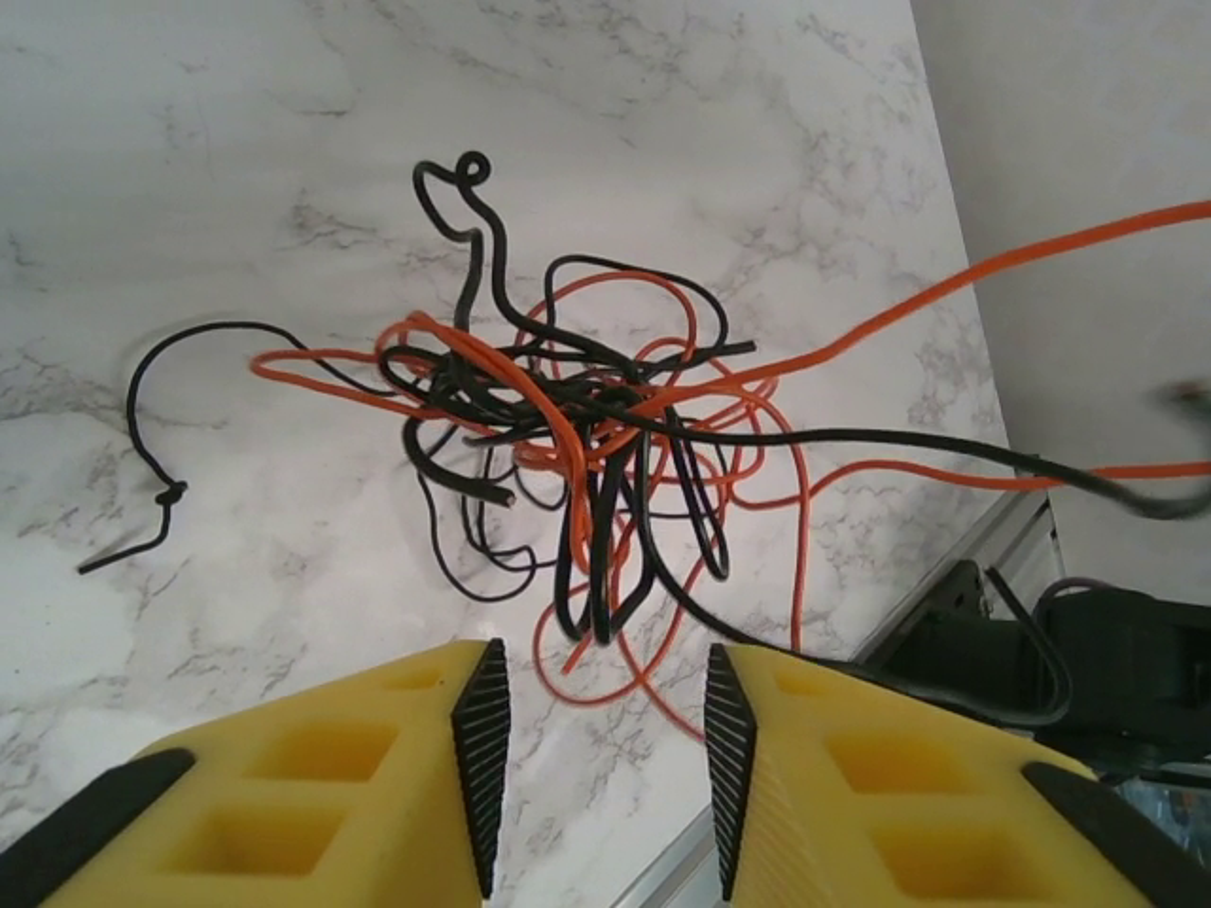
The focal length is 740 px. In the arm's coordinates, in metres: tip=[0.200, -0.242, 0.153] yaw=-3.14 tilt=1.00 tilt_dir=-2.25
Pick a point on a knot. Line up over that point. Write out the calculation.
Knot: at (171, 496)
Going straight down, the gripper lands at: (239, 635)
Gap right in the picture ≈ -0.022 m
Gap up in the picture ≈ 0.036 m
Picture right, in the arm's axes = (cos(yaw), sin(yaw)) = (cos(-3.14), sin(-3.14)) = (-1.000, -0.002)
Picture up, in the arm's axes = (-sin(yaw), cos(yaw)) = (0.002, -1.000)
Move = gap right × picture right + gap up × picture up = -0.022 × (-1.000, -0.002) + 0.036 × (0.002, -1.000) = (0.022, -0.036) m
Target = tip + move = (0.200, -0.242) + (0.022, -0.036) = (0.222, -0.278) m
Distance to move = √(0.022² + (-0.036)²) = 0.042 m
Lined up before moving (within 0.02 m)? 0.042 ≥ 0.02, so no
